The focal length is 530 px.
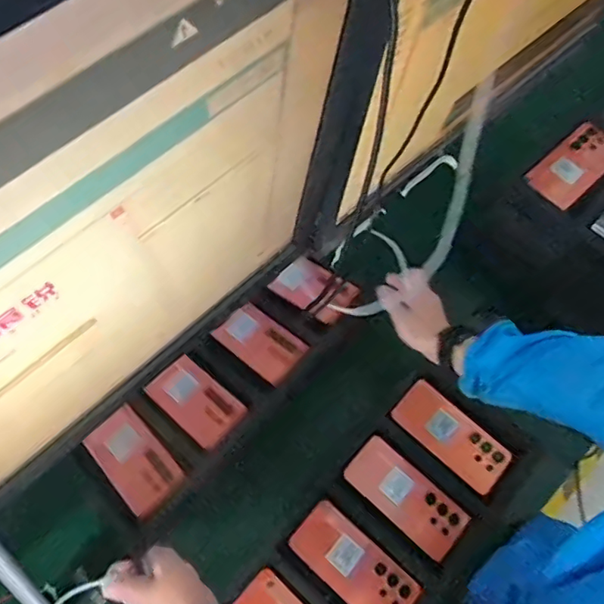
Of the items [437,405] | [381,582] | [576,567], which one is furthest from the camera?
[437,405]

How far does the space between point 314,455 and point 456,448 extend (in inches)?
7.88

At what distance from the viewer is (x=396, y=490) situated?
0.72 metres

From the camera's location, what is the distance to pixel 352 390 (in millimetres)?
771

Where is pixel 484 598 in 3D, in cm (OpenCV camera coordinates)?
(20.7, 33.7, 60.4)

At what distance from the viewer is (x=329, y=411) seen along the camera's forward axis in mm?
759

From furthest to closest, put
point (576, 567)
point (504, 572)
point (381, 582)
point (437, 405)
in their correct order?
1. point (437, 405)
2. point (381, 582)
3. point (504, 572)
4. point (576, 567)

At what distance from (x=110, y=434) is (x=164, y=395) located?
8.5 centimetres

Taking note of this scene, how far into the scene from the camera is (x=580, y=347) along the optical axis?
1.622ft

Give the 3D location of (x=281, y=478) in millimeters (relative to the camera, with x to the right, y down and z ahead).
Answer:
(-28, 241, 725)

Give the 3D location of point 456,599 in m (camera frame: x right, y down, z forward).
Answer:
(0.194, 0.371, 0.665)

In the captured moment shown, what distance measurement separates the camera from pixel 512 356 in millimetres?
548

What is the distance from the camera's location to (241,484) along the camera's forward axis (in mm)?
713

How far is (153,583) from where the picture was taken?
538mm

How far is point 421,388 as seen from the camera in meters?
0.78

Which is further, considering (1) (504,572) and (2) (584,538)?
(1) (504,572)

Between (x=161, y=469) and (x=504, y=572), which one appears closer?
(x=504, y=572)

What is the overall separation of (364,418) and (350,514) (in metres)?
0.13

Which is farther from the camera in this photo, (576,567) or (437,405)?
(437,405)

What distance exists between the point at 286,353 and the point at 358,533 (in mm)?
260

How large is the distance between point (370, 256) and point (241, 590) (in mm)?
465

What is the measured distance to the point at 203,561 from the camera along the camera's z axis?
668 millimetres

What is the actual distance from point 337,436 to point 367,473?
0.209 feet
